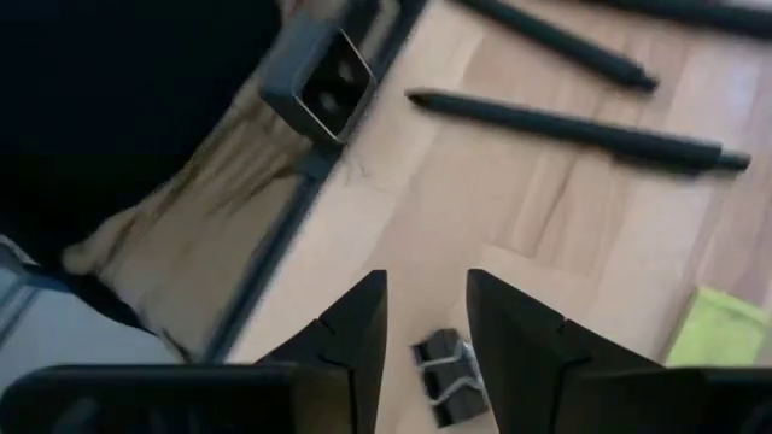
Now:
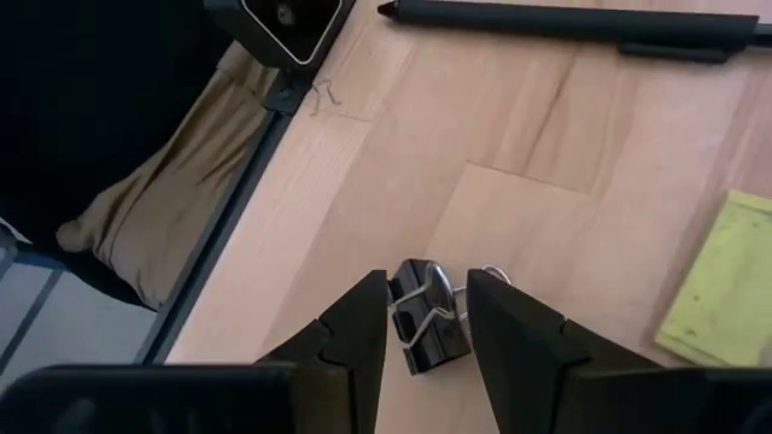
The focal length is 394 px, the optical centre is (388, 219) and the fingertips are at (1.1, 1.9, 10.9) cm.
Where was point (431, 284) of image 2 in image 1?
[460, 358]
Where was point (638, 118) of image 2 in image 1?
[628, 216]
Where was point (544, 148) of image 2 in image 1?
[551, 235]
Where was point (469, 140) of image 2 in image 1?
[486, 221]
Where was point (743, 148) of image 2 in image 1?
[710, 251]
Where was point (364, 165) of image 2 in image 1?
[393, 235]
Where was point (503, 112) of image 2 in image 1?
[516, 199]
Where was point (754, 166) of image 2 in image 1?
[718, 267]
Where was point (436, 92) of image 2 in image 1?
[457, 174]
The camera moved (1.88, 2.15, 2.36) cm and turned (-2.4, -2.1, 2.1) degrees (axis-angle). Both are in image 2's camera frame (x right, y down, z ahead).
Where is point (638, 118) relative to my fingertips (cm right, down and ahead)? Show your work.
In image 1: (628, 216)
Lens distortion: small
Corrected for the turn = (628, 216) rotated by (2.4, 2.1, -2.1) degrees = (648, 190)
Parallax in y = 190 - 118 = 72 px
Pixels from centre = 190 - 219 = -29 px
Depth = (focal length × move down - pixels from centre × move ahead) / parallax = (394 × 2.15 - (-29) × 2.36) / 72 = (847.1 - (-68.44)) / 72 = 915.54 / 72 = 12.7 cm
Right of the camera = (x - centre x) × depth / focal length = (638 - 388) × 12.7 / 394 = 8.1 cm
Down from the camera = (y - centre y) × depth / focal length = (118 - 219) × 12.7 / 394 = -3.3 cm
From the fingertips = (right, down, depth) - fingertips = (8.1, -3.3, 12.7) - (1.1, 1.9, 10.9) = (7.0, -5.2, 1.8) cm
Between the fingers? no
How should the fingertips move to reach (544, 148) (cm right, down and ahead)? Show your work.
In image 1: (551, 235)
Lens distortion: small
Corrected for the turn = (551, 235) rotated by (2.4, 2.1, -2.1) degrees = (568, 212)
Parallax in y = 212 - 148 = 64 px
Pixels from centre = 212 - 219 = -7 px
Depth = (focal length × move down - pixels from centre × move ahead) / parallax = (394 × 2.15 - (-7) × 2.36) / 64 = (847.1 - (-16.52)) / 64 = 863.62 / 64 = 13.5 cm
Right of the camera = (x - centre x) × depth / focal length = (544 - 388) × 13.5 / 394 = 5.3 cm
Down from the camera = (y - centre y) × depth / focal length = (148 - 219) × 13.5 / 394 = -2.4 cm
From the fingertips = (right, down, depth) - fingertips = (5.3, -2.4, 13.5) - (1.1, 1.9, 10.9) = (4.2, -4.3, 2.6) cm
Between the fingers? no
